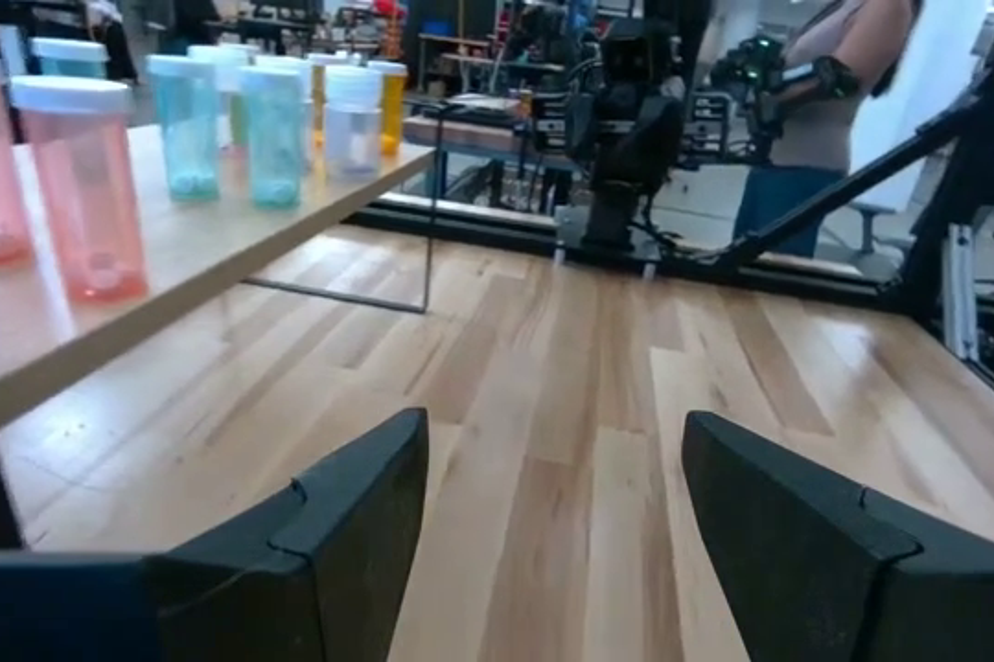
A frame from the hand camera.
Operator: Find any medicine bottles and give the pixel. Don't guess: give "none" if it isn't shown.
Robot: (85,184)
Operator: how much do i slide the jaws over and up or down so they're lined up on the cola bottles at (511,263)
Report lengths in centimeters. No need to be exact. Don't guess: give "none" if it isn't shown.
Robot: none
